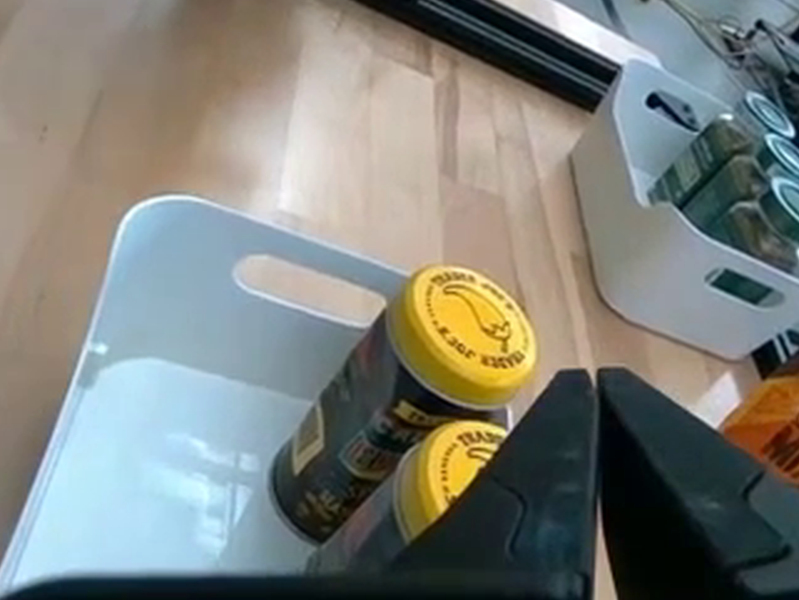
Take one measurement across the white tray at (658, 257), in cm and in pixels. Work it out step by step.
Actual size ≈ 19.7 cm
Opposite edges: (601, 106), (761, 343)
Apparent size = sqrt((761 - 601)^2 + (343 - 106)^2) = 286 px
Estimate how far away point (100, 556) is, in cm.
25.2
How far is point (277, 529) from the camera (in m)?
0.289
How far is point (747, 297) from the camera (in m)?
0.492
